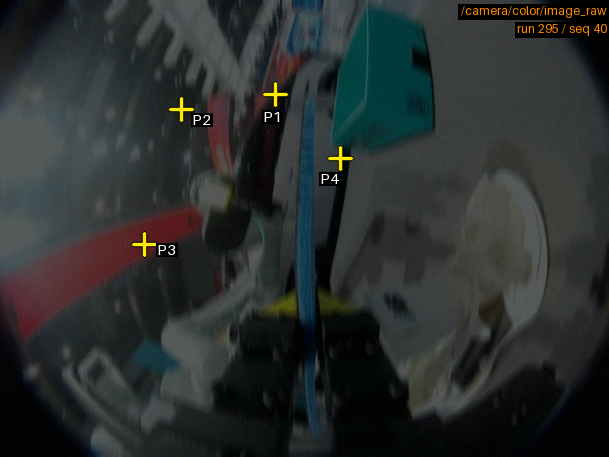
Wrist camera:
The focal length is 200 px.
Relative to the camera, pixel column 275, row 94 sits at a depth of 2.3 metres.
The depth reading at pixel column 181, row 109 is 4.7 metres.
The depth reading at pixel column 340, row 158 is 2.5 metres.
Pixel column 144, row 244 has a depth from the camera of 4.0 metres.
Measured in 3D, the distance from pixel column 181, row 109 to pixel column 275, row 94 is 4.5 metres.
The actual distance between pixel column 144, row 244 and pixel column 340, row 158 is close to 5.2 metres.
